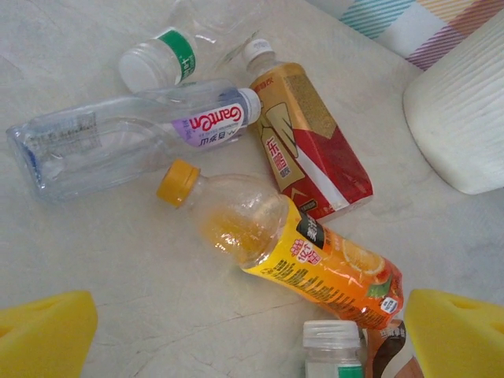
lateral correction for the red-labelled tea bottle at pixel 303,142	right
Aim at the white-capped bottle at pixel 331,342 image vertical direction	down
fingertip distance (the orange juice bottle at pixel 315,264)	132 millimetres
